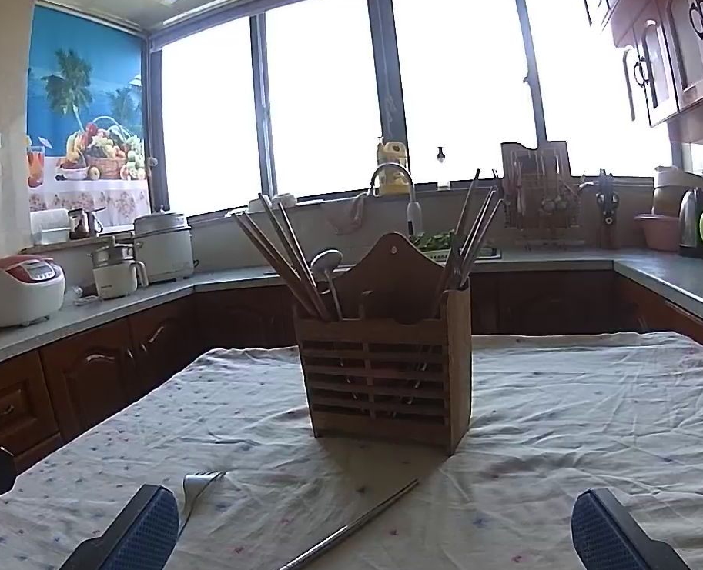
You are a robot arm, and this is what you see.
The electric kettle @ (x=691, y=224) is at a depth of 122.1 cm.
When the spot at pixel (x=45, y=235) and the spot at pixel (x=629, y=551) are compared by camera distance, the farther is the spot at pixel (x=45, y=235).
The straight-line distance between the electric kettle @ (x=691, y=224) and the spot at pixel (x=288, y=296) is 136.1 cm.
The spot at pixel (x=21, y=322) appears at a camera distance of 119.2 cm.
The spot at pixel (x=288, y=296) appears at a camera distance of 159.3 cm.
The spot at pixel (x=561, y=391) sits 47.7 cm from the camera.
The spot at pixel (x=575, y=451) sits 34.9 cm from the camera.
